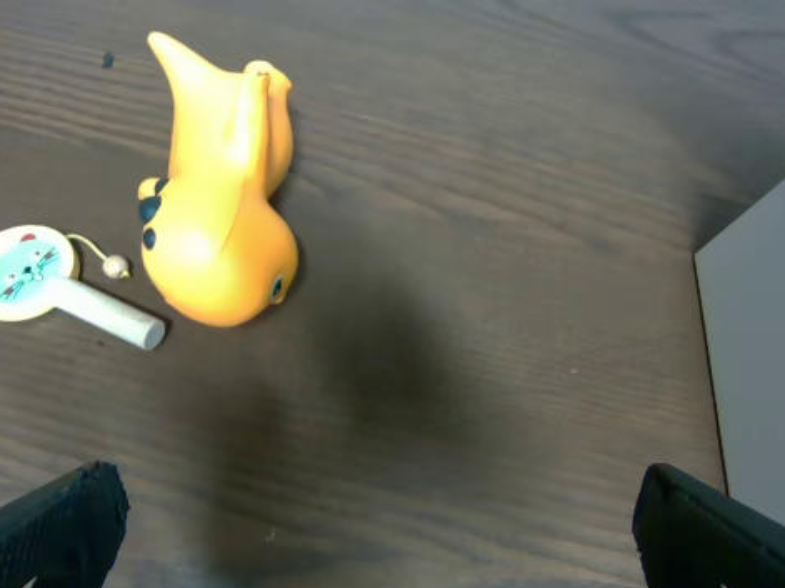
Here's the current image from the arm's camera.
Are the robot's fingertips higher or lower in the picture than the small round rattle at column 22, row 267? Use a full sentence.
The robot's fingertips are lower in the picture.

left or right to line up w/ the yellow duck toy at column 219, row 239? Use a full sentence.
To reach the yellow duck toy at column 219, row 239, the hand has to go left.

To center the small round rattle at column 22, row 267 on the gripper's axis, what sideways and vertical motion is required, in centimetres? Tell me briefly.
The gripper should go 16.7cm to the left and 2.7cm down.

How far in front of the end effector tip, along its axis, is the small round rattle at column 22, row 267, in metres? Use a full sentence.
For the fingertips to be even with the small round rattle at column 22, row 267, the arm must advance 0.167m.

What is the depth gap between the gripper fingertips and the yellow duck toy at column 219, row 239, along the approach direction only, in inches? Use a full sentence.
The along-axis distance from the fingertips to the yellow duck toy at column 219, row 239 works out to 5.3in.

